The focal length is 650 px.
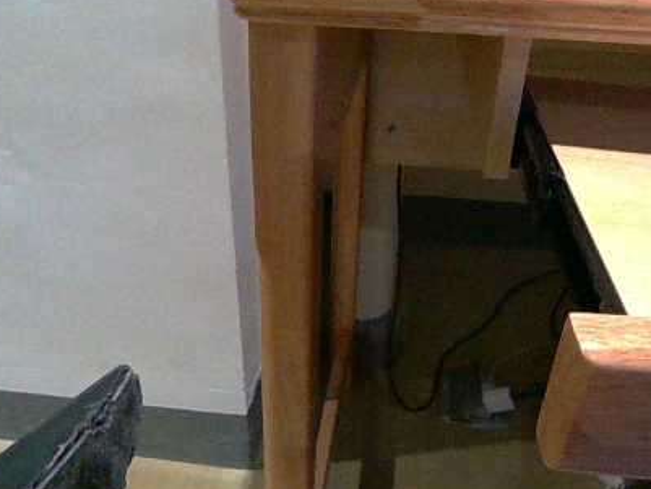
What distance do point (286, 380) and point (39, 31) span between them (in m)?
0.432

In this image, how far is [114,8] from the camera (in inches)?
24.35

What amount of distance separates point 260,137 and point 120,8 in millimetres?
340

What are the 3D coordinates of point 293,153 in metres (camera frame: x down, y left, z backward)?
(-0.051, 0.018, -0.366)

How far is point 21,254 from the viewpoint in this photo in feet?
2.557

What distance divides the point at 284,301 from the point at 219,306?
380mm

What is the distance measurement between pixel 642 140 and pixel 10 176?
2.118 feet

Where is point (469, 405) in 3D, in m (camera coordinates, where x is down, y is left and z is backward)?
(0.256, -0.230, -1.022)

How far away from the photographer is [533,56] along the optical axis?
1.178ft

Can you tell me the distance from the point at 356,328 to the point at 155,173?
18.38 inches

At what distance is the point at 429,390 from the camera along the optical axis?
1051 mm

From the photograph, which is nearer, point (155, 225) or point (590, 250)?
point (590, 250)

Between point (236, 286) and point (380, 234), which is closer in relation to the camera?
point (236, 286)

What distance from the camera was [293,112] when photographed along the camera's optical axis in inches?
13.90

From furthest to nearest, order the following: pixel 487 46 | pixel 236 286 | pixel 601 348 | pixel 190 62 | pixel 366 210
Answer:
pixel 366 210, pixel 236 286, pixel 190 62, pixel 487 46, pixel 601 348

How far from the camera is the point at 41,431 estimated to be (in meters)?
0.081

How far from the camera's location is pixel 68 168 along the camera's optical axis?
0.712 m

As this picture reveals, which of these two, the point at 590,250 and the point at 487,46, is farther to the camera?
the point at 487,46

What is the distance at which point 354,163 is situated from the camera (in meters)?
0.856

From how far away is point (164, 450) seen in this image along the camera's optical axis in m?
0.921

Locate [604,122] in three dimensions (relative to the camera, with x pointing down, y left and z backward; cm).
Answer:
(-6.8, -15.6, -35.9)

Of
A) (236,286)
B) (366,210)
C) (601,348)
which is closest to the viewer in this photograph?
(601,348)

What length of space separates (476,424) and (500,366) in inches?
5.84
